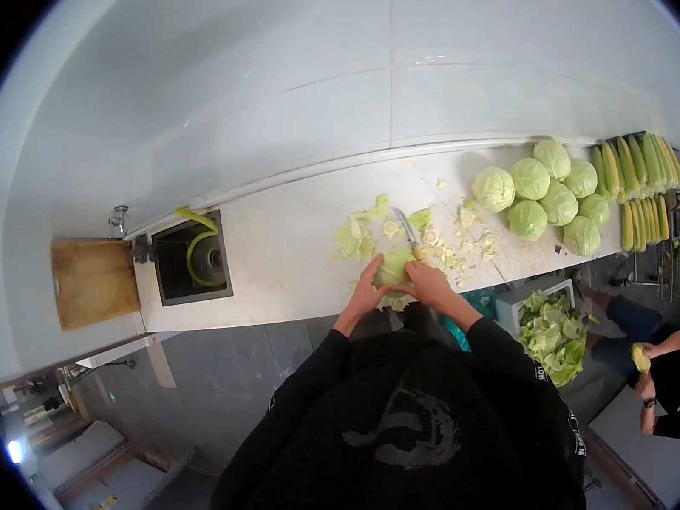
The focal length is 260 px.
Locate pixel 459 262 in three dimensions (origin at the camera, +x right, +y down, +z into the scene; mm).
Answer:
(347, 21, 704)

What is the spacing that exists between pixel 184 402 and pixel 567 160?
281.3 centimetres

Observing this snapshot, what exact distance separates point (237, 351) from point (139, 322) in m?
0.840

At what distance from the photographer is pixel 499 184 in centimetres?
58.6

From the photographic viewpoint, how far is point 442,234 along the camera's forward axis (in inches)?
27.90

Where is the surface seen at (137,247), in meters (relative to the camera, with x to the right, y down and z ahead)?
(-0.871, -0.038, 0.872)

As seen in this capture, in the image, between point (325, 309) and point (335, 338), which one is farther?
point (325, 309)

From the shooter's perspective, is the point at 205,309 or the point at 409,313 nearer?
the point at 205,309

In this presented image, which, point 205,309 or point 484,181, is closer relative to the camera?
point 484,181

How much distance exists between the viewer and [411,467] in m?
0.207

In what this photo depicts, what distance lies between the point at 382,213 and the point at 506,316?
3.217 feet

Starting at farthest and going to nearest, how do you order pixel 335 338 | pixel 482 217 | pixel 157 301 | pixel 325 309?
pixel 157 301, pixel 325 309, pixel 482 217, pixel 335 338

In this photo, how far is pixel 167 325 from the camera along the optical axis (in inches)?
34.32

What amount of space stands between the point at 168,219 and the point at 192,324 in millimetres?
411

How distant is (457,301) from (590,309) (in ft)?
5.434

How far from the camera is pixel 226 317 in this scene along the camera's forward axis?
83.4cm

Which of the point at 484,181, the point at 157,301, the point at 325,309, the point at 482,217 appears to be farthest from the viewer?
the point at 157,301

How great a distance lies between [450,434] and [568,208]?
699mm

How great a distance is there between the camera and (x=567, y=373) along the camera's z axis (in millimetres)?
800

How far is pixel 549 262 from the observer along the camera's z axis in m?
0.643

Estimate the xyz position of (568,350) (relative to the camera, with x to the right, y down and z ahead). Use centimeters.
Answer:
(102.3, 43.0, 77.6)

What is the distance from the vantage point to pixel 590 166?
50.7 centimetres

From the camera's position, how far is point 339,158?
0.729 metres
